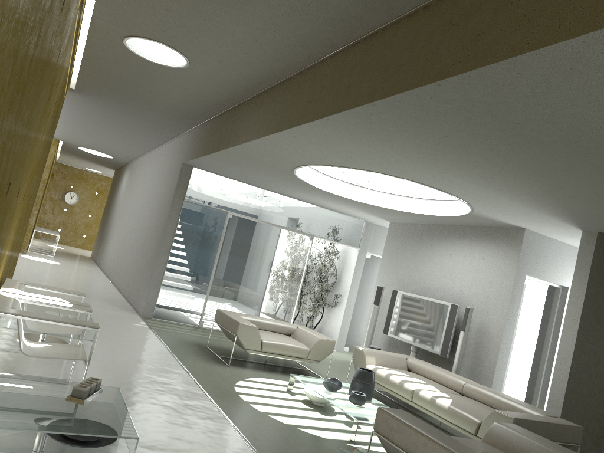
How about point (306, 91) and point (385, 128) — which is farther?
point (306, 91)

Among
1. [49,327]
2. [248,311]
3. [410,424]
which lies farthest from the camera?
[248,311]

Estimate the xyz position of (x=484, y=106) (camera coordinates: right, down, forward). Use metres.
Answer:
(1.16, -0.76, 3.32)

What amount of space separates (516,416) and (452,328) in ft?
8.76

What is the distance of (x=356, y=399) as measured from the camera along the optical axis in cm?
537

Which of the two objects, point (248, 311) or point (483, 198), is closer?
point (483, 198)

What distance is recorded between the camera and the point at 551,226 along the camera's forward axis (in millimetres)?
6598

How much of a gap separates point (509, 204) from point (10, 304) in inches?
197

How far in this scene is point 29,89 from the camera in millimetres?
2254

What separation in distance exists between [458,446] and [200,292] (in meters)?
6.58

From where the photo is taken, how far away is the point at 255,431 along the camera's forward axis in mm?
4418

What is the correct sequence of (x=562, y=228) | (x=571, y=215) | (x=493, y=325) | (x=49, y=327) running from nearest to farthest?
(x=49, y=327) < (x=571, y=215) < (x=562, y=228) < (x=493, y=325)

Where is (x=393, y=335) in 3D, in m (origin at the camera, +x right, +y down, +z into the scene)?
(1.51, 1.80, 8.67)

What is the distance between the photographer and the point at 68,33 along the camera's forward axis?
13.2 ft

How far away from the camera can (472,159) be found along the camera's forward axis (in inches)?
179

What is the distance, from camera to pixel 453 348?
774 centimetres

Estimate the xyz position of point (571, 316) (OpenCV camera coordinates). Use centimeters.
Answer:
(321, 107, 622)

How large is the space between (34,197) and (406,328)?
5976mm

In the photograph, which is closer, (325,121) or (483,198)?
(325,121)

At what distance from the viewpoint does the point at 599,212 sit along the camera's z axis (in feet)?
17.3

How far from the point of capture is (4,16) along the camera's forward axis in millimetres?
1188

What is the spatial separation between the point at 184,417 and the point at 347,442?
1488 millimetres

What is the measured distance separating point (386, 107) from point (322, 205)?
6.26 meters
